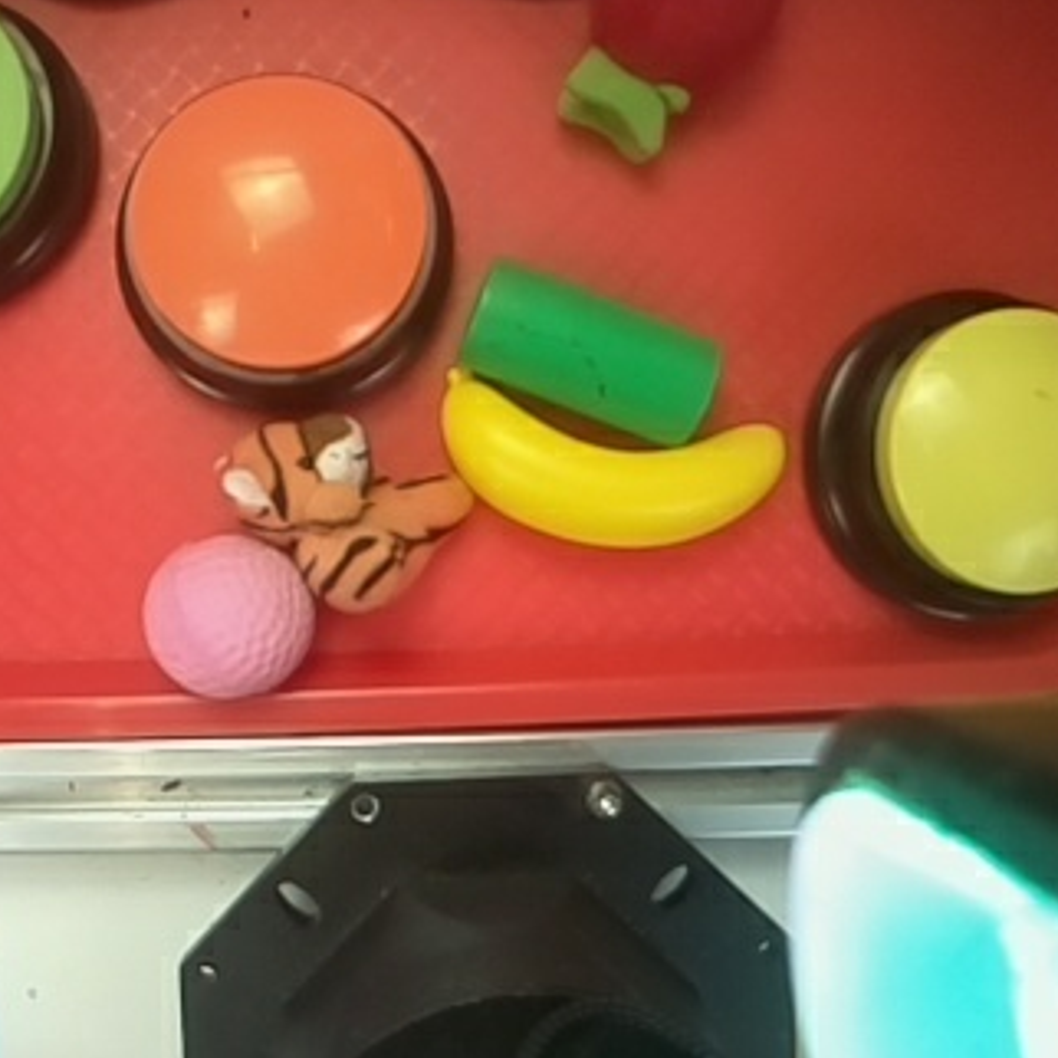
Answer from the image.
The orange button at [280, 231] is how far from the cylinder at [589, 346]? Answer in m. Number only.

0.080

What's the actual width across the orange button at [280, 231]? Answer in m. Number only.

0.079

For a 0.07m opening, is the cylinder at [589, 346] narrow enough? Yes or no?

Yes.

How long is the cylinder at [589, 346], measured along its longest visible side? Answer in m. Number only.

0.063

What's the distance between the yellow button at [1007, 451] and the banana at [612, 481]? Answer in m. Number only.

0.096

